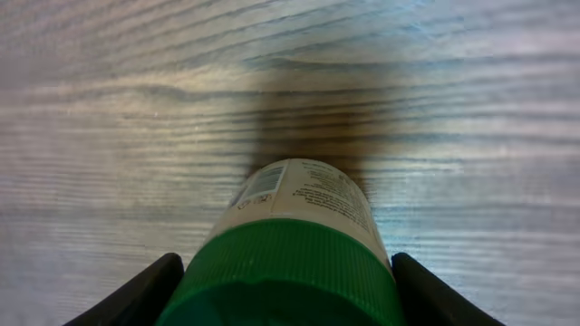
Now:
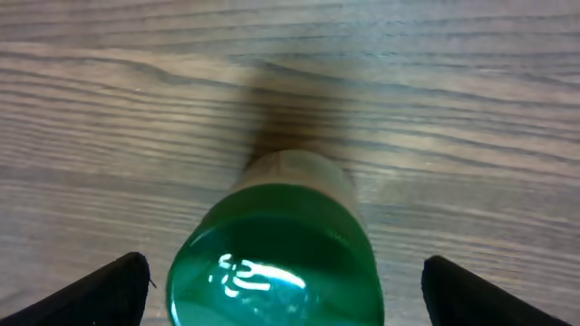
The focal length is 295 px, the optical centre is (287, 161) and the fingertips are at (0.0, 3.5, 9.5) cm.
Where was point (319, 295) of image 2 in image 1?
out of view
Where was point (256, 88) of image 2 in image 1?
[279, 91]
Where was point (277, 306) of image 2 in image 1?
out of view
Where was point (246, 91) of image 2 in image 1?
[268, 96]
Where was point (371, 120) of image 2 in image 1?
[418, 108]
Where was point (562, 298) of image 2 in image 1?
out of view
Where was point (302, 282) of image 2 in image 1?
out of view
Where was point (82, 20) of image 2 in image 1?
[93, 51]
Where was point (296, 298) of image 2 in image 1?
out of view
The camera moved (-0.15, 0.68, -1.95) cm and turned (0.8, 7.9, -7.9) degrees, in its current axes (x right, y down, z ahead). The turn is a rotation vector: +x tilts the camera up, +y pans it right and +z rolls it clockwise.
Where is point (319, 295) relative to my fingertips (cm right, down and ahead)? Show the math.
Same point in image 1: out of view, so can't triangulate
Depth ≈ 7.7 cm
Right of the camera = (x - centre x) × depth / focal length = (319 - 287) × 7.7 / 295 = 0.8 cm
Down from the camera = (y - centre y) × depth / focal length = (295 - 161) × 7.7 / 295 = 3.5 cm
From the fingertips = (right, down, depth) - fingertips = (0.8, 3.5, 7.7) - (0.0, 3.5, 9.5) = (0.8, 0.0, -1.8) cm
Between the fingers? yes
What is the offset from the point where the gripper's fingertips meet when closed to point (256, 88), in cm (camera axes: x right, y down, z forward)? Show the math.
Same point in image 1: (279, 91)
Lens distortion: small
Corrected for the turn = (279, 91) rotated by (-0.8, -7.9, 7.9) degrees = (248, 91)
Disparity in x = 248 - 256 = -8 px, too small to triangulate
Depth ≈ 15.3 cm
Right of the camera = (x - centre x) × depth / focal length = (256 - 287) × 15.3 / 295 = -1.6 cm
Down from the camera = (y - centre y) × depth / focal length = (88 - 161) × 15.3 / 295 = -3.8 cm
From the fingertips = (right, down, depth) - fingertips = (-1.6, -3.8, 15.3) - (0.0, 3.5, 9.5) = (-1.6, -7.3, 5.8) cm
Between the fingers? no
